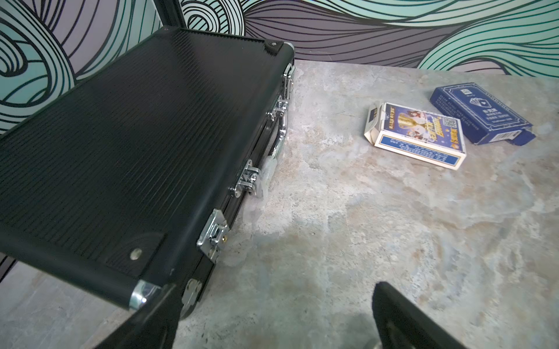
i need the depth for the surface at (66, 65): 23.2 centimetres
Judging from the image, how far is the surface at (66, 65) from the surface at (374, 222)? 38.4 centimetres
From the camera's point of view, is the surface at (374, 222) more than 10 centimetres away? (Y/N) Y
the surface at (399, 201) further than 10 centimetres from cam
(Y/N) Y
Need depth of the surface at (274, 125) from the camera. 22.3 centimetres
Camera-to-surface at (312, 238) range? 18.6 centimetres
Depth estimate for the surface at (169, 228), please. 12.6 centimetres
